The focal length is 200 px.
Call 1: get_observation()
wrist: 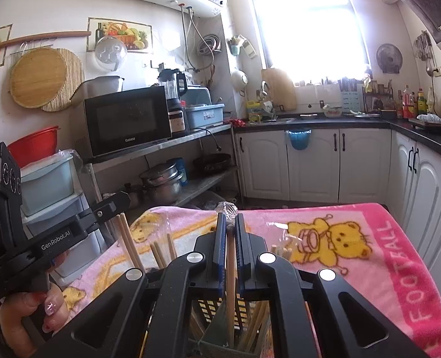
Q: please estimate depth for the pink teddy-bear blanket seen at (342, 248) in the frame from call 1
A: 34.6 centimeters
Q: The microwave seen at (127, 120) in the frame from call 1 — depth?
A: 76.0 centimeters
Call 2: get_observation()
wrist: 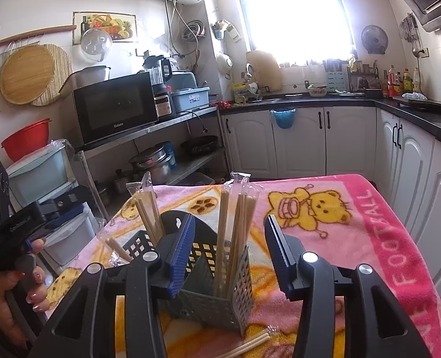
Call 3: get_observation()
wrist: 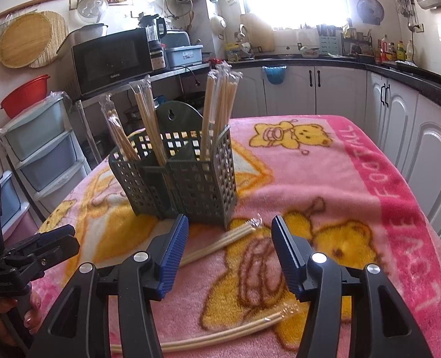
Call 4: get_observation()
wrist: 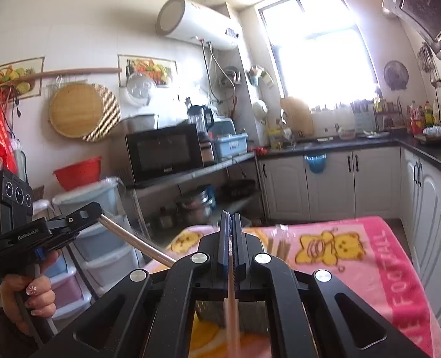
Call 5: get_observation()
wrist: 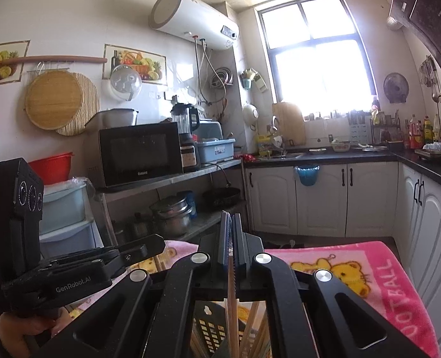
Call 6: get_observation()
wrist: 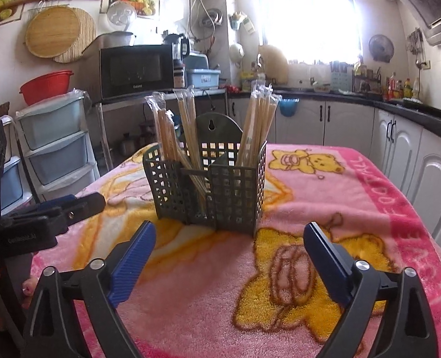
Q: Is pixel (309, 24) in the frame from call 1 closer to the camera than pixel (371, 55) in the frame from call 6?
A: no
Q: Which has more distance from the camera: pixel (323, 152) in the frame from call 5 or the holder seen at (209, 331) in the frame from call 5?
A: pixel (323, 152) in the frame from call 5
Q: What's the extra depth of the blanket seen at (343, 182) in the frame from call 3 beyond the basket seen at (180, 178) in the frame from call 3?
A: 5.0 centimeters
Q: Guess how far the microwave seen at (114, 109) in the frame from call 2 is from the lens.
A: 75.2 centimeters
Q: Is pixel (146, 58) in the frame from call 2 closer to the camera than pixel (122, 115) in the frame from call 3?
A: yes
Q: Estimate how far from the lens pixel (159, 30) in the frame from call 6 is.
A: 122.7 centimeters
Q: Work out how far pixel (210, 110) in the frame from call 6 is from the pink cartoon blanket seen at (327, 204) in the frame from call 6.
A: 166.5 centimeters
